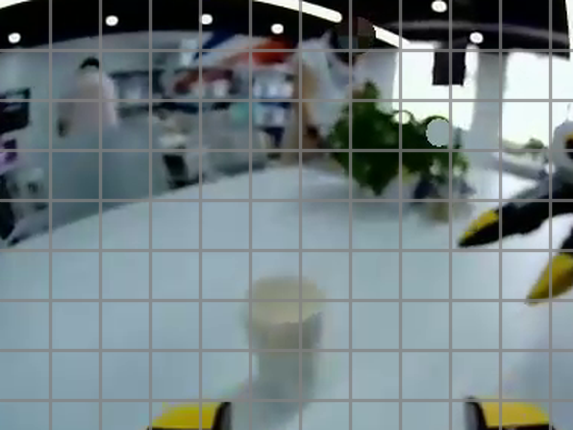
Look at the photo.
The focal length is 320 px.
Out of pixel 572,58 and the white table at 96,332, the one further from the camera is pixel 572,58.
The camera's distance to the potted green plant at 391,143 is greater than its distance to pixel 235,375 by 40.4cm.
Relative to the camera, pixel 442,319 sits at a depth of 39.4cm.
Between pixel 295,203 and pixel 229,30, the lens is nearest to pixel 295,203.
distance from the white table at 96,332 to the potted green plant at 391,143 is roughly 70.6cm
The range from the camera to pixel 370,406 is 27.0cm.
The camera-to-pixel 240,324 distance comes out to 40.7cm.
